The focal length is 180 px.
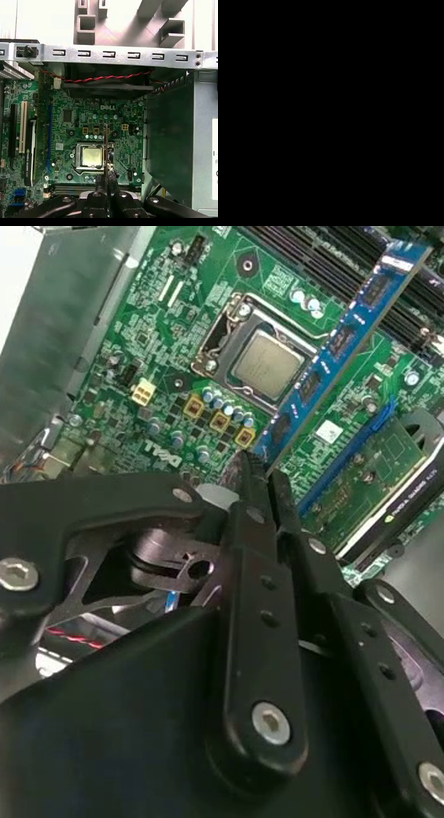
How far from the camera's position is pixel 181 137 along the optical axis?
20.1 cm

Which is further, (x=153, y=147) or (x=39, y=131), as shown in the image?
(x=153, y=147)

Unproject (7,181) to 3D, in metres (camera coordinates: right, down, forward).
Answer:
(-0.172, 0.123, 0.290)

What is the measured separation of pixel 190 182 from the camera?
0.180 meters

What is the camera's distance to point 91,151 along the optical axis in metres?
0.303

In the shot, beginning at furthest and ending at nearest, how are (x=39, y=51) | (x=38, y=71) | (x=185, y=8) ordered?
(x=185, y=8), (x=38, y=71), (x=39, y=51)

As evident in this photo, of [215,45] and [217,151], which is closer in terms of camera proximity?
[217,151]

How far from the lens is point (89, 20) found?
29.5cm

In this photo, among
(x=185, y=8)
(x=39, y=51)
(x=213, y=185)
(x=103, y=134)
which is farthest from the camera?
(x=185, y=8)

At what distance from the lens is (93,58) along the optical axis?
6.24 inches

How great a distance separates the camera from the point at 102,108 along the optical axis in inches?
12.39

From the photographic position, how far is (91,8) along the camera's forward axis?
1.081 feet

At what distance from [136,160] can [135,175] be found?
0.085ft

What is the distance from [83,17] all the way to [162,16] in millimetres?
152

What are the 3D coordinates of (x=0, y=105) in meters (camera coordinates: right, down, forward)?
(-0.186, -0.005, 0.293)

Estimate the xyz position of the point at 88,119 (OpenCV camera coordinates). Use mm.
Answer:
(-36, 19, 311)

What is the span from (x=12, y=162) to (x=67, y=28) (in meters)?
0.258

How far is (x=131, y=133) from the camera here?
1.034 feet

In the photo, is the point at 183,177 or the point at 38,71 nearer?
the point at 183,177

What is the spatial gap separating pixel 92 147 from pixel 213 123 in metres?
0.185

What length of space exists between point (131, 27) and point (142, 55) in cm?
20.1

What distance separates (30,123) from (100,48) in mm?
145

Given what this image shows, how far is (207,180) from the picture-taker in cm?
17.8
